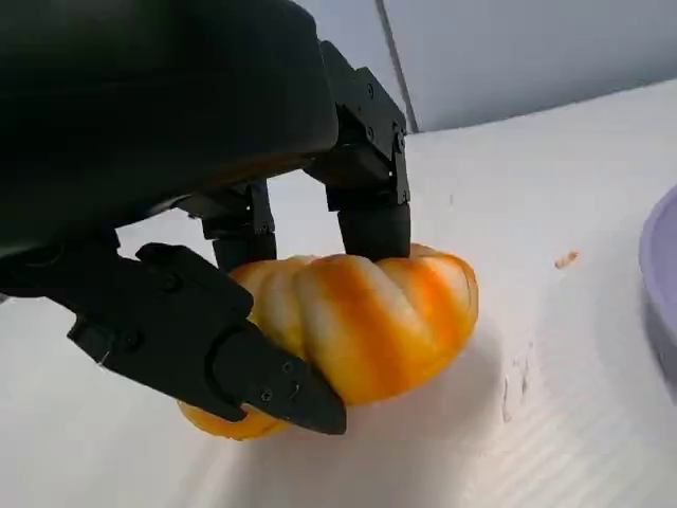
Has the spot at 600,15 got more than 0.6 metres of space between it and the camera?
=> No.
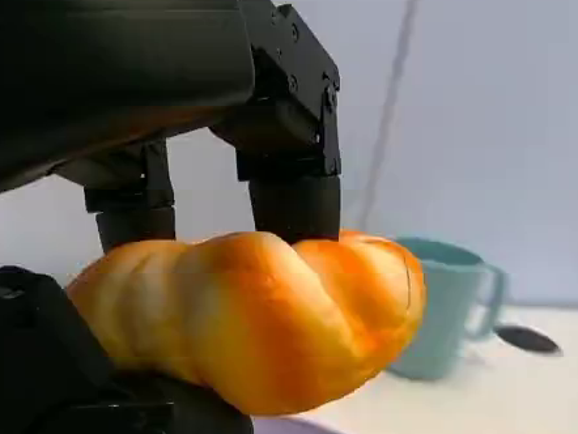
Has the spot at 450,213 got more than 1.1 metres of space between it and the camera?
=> No.
